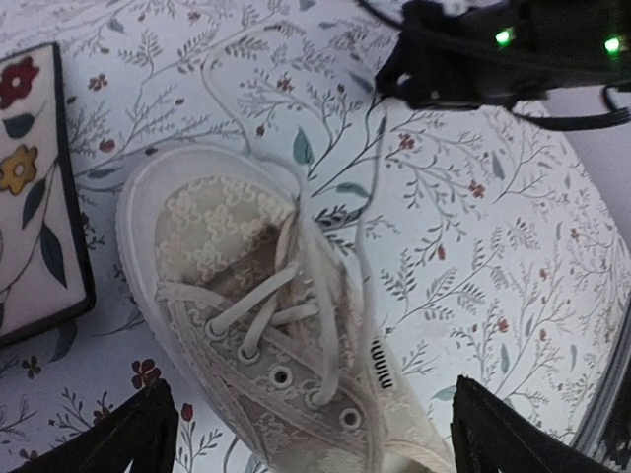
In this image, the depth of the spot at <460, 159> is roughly 27.1 cm.
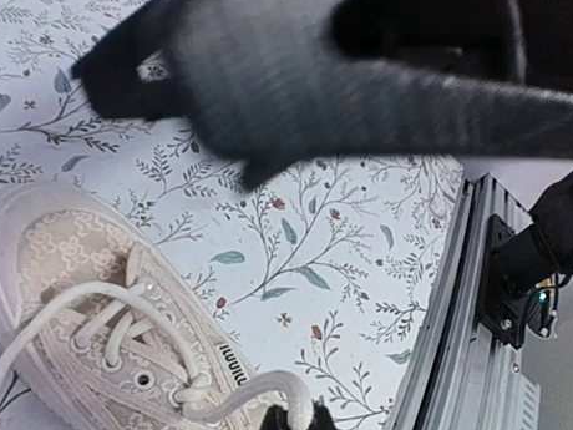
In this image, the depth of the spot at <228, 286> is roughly 27.0 cm.
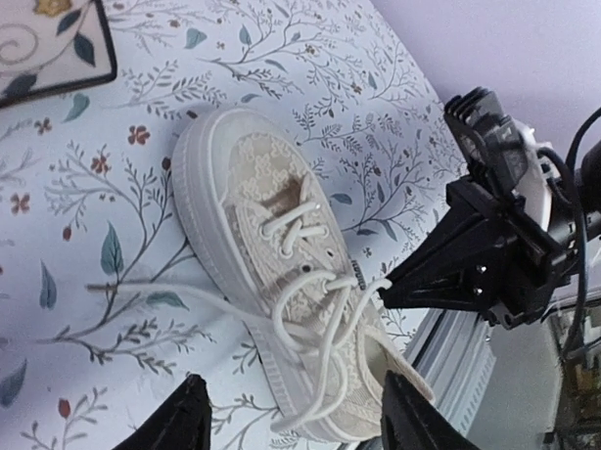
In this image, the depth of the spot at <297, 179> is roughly 22.4 cm.
